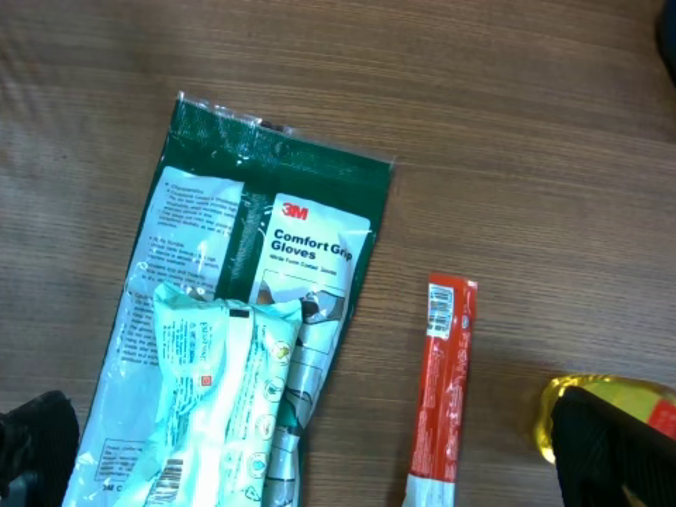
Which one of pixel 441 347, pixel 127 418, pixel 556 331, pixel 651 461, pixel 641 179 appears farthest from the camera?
pixel 641 179

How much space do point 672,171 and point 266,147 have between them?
29.0cm

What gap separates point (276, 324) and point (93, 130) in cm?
16.6

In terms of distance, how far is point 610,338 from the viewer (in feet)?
1.033

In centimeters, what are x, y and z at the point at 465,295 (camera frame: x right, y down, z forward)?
(8.1, 2.7, 29.6)

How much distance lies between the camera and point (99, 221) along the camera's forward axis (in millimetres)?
268

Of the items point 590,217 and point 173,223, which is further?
point 590,217

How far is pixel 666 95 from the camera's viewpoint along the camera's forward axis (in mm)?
345

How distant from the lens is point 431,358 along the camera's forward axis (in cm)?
28.2

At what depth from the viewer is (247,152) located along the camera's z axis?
0.280m

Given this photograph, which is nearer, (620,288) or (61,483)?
(61,483)

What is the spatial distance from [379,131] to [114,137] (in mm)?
168

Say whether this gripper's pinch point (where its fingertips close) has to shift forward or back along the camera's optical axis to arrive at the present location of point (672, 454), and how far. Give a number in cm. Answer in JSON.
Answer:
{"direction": "back", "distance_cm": 2.3}

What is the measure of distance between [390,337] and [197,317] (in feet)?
0.398

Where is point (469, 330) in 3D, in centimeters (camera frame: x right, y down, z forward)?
(8.2, 4.8, 29.1)

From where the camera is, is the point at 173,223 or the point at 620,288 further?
the point at 620,288

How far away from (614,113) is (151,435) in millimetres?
368

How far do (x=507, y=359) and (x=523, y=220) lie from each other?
93 millimetres

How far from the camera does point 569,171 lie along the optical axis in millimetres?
324

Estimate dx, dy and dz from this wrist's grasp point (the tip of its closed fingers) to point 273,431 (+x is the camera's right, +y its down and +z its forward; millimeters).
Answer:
(-29, 63, 151)

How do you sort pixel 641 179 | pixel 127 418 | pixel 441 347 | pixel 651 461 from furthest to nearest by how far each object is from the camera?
pixel 641 179, pixel 441 347, pixel 127 418, pixel 651 461

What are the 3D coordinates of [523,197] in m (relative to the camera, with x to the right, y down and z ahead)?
(0.125, -0.038, 0.316)

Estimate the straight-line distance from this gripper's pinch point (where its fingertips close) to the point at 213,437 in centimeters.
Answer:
15.9

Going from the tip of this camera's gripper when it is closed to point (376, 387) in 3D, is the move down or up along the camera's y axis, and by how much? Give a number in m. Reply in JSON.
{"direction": "down", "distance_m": 0.049}

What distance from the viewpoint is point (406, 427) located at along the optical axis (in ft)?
0.933

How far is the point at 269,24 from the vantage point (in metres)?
0.300

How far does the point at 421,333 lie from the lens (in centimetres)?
29.3
